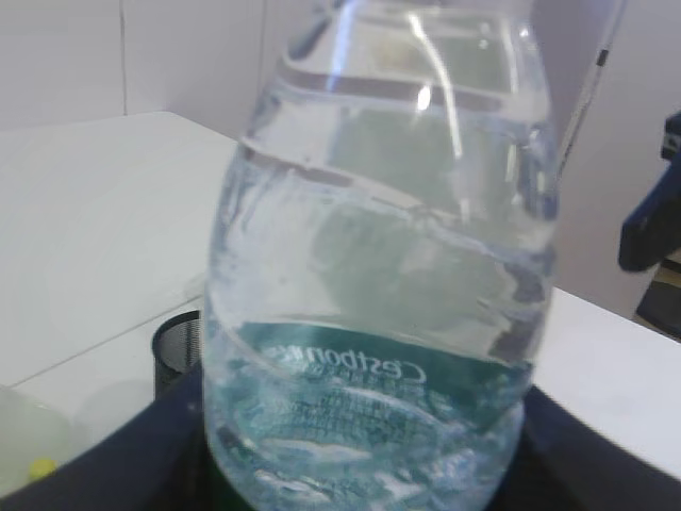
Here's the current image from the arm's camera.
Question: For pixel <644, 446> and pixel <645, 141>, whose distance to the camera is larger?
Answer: pixel <645, 141>

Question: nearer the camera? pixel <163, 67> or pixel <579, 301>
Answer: pixel <579, 301>

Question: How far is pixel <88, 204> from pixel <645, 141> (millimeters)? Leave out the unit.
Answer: 1566

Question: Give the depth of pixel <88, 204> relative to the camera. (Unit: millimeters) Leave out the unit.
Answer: 785

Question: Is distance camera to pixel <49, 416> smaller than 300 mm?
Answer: no

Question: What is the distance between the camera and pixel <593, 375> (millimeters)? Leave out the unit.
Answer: 634

